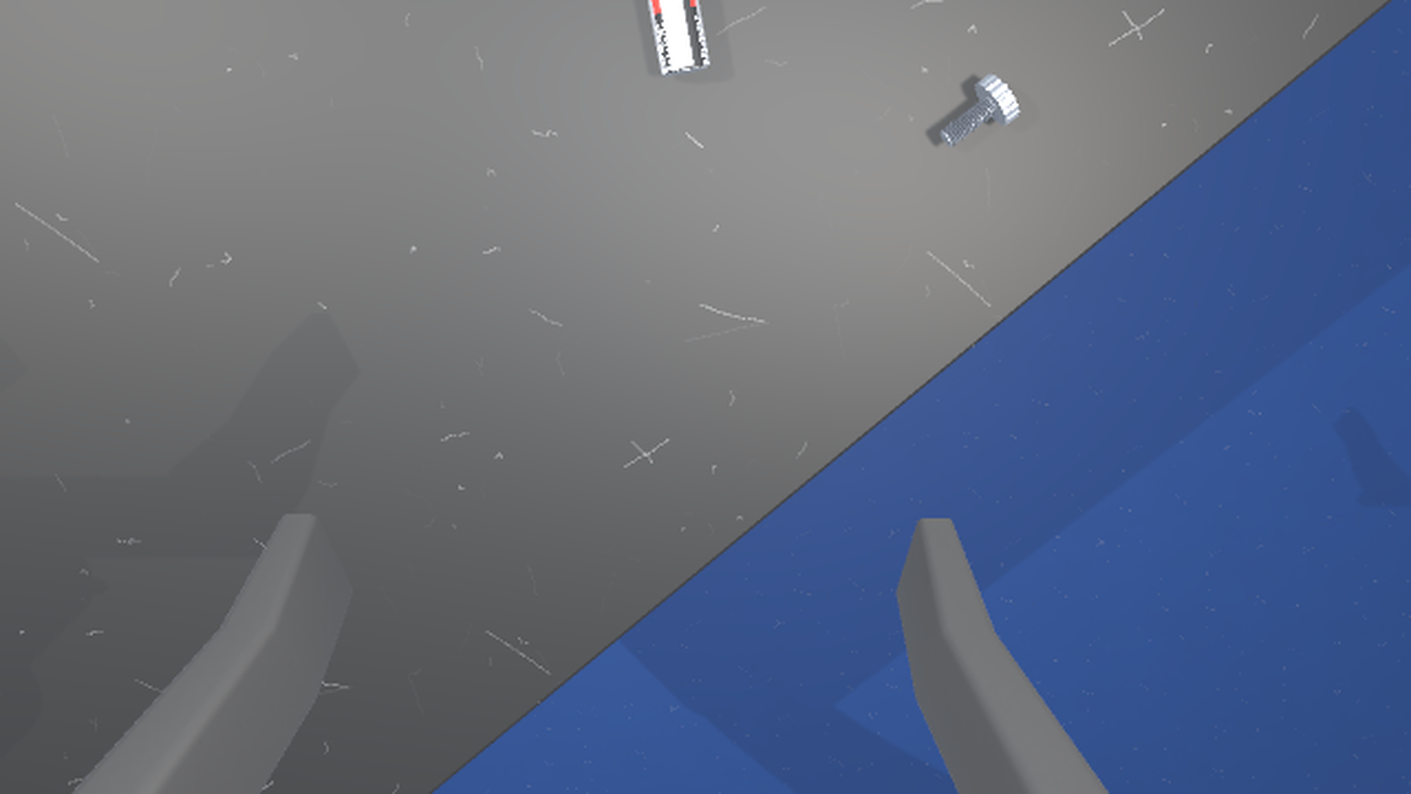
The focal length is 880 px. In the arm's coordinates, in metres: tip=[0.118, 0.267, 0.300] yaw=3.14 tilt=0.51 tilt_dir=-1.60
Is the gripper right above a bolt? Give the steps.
Bolt: pixel (982, 111)
Spot straight below the gripper: (665, 283)
Error right in the picture ≈ 0.120 m
Error up in the picture ≈ 0.068 m
Picture right, in the arm's axes = (cos(yaw), sin(yaw)) = (cos(3.14), sin(3.14)) = (-1.000, 0.002)
Picture up, in the arm's axes = (-sin(yaw), cos(yaw)) = (-0.002, -1.000)
Move = error right × picture right + error up × picture up = 0.120 × (-1.000, 0.002) + 0.068 × (-0.002, -1.000) = (-0.120, -0.068) m
Target = tip + move = (0.118, 0.267) + (-0.120, -0.068) = (-0.002, 0.199) m
Distance to move = √((-0.120)² + (-0.068)²) = 0.138 m
Lined up (within 0.02 m)? 0.138 ≥ 0.02, so no
